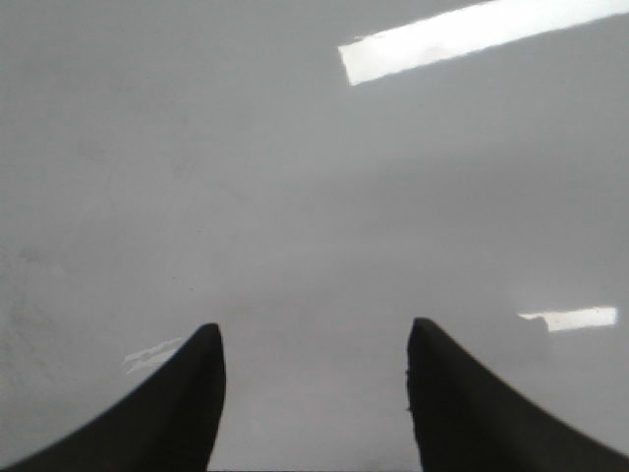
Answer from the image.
[request] what depth is the glare strip at [479, 27] at
Give it in inches. Format: JSON
[reply] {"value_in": 10.1}
[request] Quick one: is the glare strip at [479, 27] leftward of the tool tip? Format: JSON
[reply] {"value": false}
